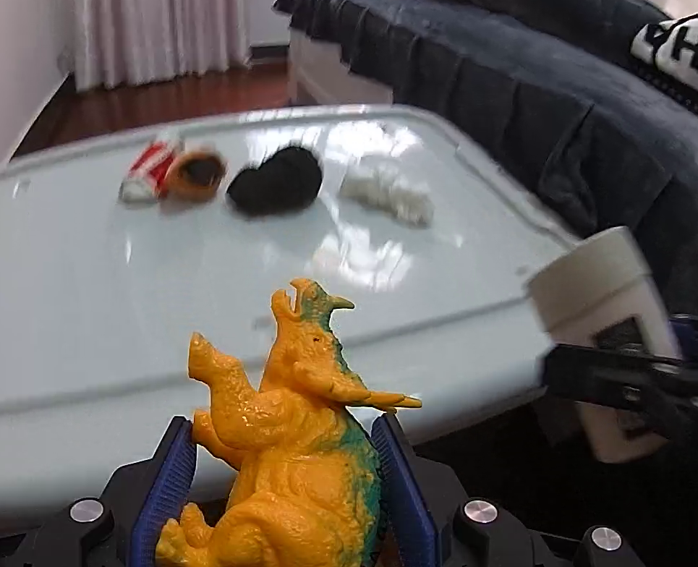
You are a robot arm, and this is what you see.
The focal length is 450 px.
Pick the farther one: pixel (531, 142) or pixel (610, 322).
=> My answer is pixel (531, 142).
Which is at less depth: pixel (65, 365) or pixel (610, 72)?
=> Pretty sure it's pixel (65, 365).
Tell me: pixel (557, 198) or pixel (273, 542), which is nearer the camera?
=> Pixel (273, 542) is in front.
